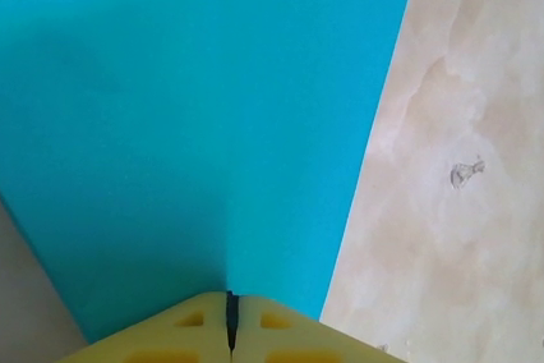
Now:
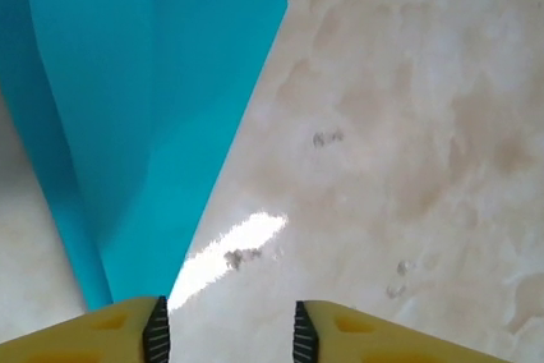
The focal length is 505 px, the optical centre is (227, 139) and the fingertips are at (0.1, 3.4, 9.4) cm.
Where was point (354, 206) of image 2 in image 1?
[496, 261]
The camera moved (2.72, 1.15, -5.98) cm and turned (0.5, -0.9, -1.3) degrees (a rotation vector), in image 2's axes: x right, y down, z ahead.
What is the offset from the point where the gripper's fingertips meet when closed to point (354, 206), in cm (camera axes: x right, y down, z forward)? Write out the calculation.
Match in image 1: (496, 261)
Lens distortion: small
Without the rotation = (496, 261) rotated by (-0.5, 0.9, 1.3) degrees = (504, 273)
Parallax in x = 504 - 354 = 150 px
Pixels from centre = 504 - 227 = 277 px
Depth = (focal length * move right - pixels from centre * move ahead) / parallax = (505 * 2.72 - 277 * (-5.98)) / 150 = (1373.6 - (-1656.46)) / 150 = 3030.06 / 150 = 20.2 cm
Right of the camera = (x - centre x) * depth / focal length = (354 - 227) * 20.2 / 505 = 5.1 cm
Down from the camera = (y - centre y) * depth / focal length = (206 - 139) * 20.2 / 505 = 2.7 cm
Offset = (right, down, depth) - fingertips = (5.1, 2.7, 20.2) - (0.1, 3.4, 9.4) = (5.0, -0.7, 10.8) cm
Between the fingers? no
